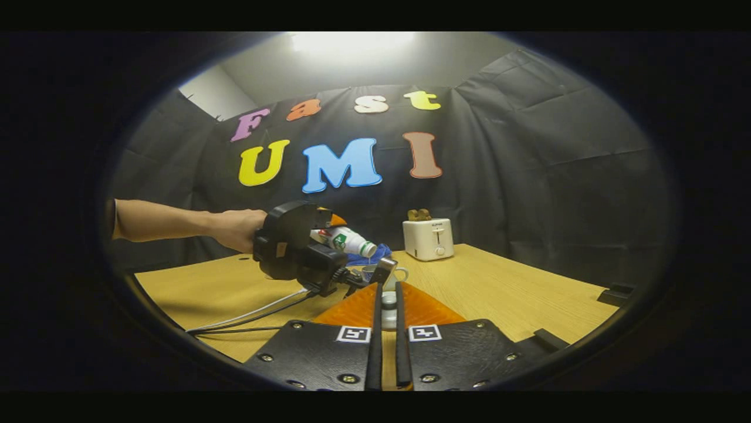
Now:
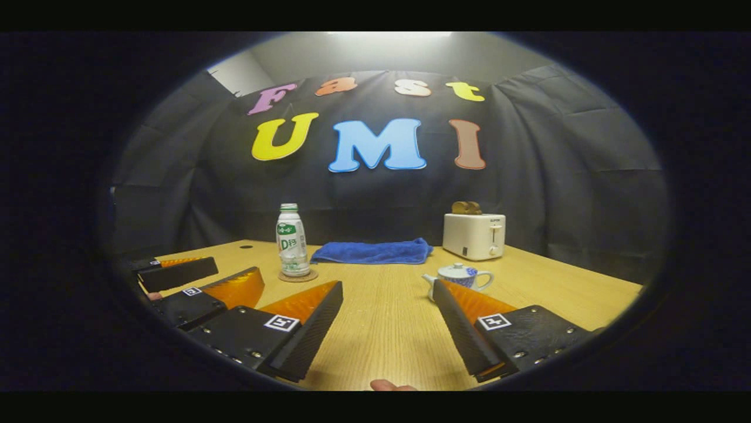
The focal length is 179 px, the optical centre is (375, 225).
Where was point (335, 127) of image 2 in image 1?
[305, 152]
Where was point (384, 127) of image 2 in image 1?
[344, 149]
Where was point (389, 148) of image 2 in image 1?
[349, 168]
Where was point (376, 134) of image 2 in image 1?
[338, 156]
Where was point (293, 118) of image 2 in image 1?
[269, 146]
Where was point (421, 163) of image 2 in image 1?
[378, 179]
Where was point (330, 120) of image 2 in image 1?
[300, 145]
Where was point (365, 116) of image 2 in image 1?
[329, 139]
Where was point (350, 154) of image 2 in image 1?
[318, 176]
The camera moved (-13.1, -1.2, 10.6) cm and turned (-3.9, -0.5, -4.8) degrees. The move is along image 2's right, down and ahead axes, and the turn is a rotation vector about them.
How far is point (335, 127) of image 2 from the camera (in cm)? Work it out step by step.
Match in image 1: (305, 152)
Lens distortion: too large to triangulate
Depth ~ 60.2 cm
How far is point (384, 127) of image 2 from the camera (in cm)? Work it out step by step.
Match in image 1: (344, 149)
Lens distortion: too large to triangulate
Depth ~ 60.1 cm
